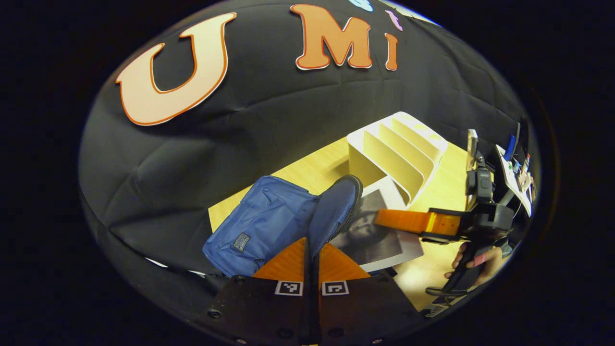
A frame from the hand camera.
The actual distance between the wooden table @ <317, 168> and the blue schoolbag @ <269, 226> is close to 33cm.
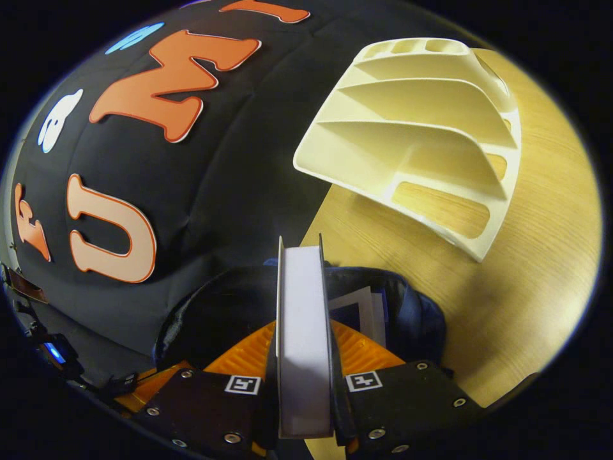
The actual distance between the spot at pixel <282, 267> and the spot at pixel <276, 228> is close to 32cm.
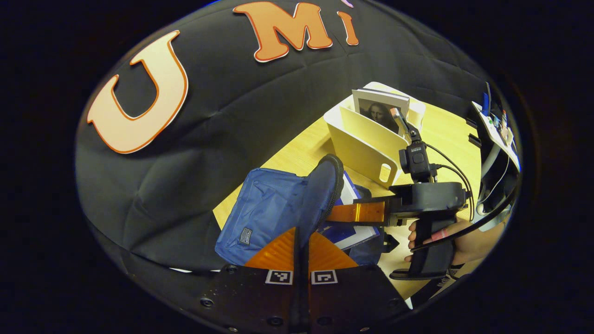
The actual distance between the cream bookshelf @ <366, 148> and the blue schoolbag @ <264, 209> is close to 31cm.
